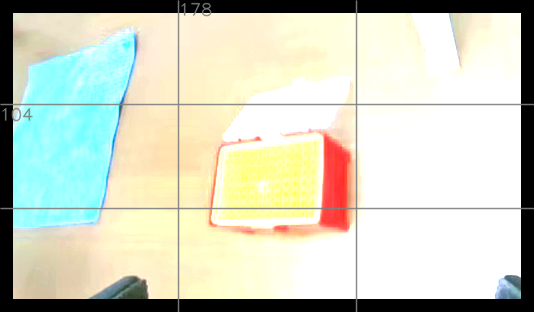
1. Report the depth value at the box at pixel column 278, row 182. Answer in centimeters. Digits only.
37.4
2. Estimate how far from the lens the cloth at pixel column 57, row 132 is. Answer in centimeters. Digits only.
72.3
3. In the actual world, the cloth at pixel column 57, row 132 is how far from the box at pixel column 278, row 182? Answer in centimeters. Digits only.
49.8
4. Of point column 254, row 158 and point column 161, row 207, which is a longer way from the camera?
point column 161, row 207
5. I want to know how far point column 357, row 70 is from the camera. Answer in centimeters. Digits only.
43.2
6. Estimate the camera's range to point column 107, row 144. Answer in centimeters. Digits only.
63.7
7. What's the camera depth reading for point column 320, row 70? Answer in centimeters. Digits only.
45.9
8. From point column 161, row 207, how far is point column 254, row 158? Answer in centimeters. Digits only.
19.4
